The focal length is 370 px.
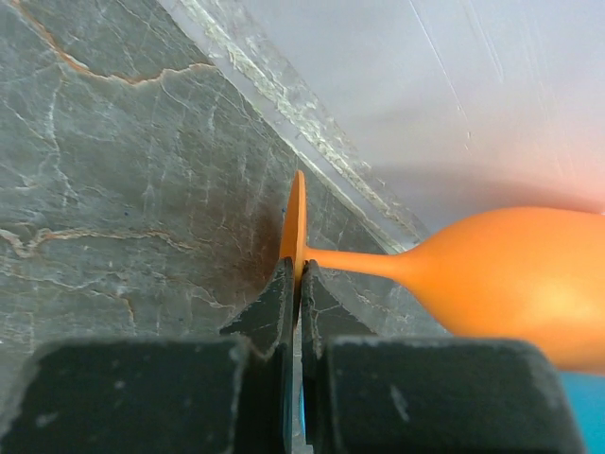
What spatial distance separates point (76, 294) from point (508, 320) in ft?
0.532

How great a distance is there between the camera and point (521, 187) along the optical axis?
0.658 feet

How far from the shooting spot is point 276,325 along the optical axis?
0.083 metres

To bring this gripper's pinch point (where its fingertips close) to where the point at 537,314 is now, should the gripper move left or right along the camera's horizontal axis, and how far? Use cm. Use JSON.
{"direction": "right", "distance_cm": 9.1}

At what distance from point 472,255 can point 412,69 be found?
82 millimetres

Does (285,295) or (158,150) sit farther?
(158,150)

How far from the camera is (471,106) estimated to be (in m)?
0.164

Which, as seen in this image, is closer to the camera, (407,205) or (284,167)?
(284,167)

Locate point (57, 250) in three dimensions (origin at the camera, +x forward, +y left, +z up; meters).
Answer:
(0.126, 0.085, -0.008)

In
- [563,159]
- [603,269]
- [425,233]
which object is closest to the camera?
[603,269]

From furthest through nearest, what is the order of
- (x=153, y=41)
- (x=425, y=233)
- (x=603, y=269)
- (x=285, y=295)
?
(x=425, y=233)
(x=153, y=41)
(x=603, y=269)
(x=285, y=295)

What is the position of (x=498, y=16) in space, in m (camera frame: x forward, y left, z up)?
(0.127, -0.068, 0.074)

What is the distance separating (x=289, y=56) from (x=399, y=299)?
20.5 cm

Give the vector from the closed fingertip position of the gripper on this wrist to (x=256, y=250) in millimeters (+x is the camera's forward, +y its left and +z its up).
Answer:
(41, 22, 6)

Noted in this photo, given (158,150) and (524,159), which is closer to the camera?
(158,150)

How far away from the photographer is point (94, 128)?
0.136 meters

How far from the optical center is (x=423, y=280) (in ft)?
0.517

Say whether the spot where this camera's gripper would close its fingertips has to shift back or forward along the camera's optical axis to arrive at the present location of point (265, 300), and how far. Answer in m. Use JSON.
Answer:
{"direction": "back", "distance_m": 0.049}

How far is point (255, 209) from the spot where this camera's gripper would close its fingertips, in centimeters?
5.4

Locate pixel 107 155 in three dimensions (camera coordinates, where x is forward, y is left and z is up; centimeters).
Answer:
(13.9, 7.4, 2.7)

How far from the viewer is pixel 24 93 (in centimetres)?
12.1

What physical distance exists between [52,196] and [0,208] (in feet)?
0.048

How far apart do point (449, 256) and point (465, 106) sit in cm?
6.9

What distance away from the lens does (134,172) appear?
0.480 feet

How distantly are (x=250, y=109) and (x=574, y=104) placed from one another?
14.4 cm

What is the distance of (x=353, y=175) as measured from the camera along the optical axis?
0.769ft

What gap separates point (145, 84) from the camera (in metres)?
0.150
